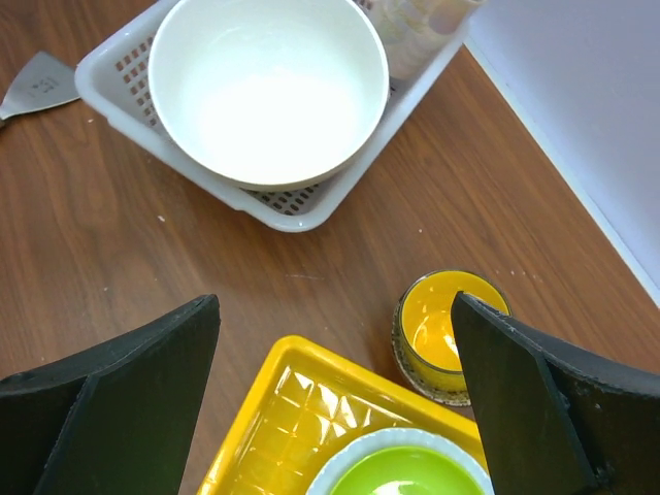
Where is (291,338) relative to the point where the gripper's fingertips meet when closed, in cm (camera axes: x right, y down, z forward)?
(-3.8, 5.3, 18.9)

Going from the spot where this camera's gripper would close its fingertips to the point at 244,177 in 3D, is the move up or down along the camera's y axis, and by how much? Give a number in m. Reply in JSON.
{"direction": "up", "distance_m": 0.078}

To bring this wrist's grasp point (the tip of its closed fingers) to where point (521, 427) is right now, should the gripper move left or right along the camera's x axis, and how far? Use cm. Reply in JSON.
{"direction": "right", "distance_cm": 4.4}

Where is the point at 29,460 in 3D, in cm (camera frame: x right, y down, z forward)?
(-4.7, 3.1, 6.1)

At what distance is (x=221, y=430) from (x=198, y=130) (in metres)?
0.26

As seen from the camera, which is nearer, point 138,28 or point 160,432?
point 160,432

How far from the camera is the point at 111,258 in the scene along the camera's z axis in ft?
1.32

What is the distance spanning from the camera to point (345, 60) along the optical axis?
1.141 feet

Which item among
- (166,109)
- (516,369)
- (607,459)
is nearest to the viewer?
(607,459)

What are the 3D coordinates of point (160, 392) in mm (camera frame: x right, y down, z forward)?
(-44, 34, 100)

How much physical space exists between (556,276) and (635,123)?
194mm

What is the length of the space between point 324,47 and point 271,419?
336 mm

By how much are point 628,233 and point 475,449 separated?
13.94 inches

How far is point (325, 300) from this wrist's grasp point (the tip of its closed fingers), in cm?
27.1

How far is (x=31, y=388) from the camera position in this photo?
0.206ft

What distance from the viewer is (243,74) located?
36.5cm

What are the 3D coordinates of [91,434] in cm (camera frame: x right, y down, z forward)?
(-4.5, 3.3, 7.3)

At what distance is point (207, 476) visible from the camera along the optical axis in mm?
295

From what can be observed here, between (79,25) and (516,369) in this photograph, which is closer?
(516,369)

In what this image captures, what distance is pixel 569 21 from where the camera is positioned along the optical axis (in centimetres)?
47.5

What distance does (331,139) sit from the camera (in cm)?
34.9

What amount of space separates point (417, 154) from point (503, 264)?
168 millimetres

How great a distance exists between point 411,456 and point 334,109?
0.30 metres

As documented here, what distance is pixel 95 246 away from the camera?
0.40 metres

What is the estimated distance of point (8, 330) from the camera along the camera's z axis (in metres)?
0.37

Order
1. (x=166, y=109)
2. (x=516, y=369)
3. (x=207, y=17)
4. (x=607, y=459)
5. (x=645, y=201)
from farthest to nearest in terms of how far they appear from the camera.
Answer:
(x=645, y=201), (x=207, y=17), (x=166, y=109), (x=516, y=369), (x=607, y=459)

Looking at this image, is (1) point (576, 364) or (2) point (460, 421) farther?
(2) point (460, 421)
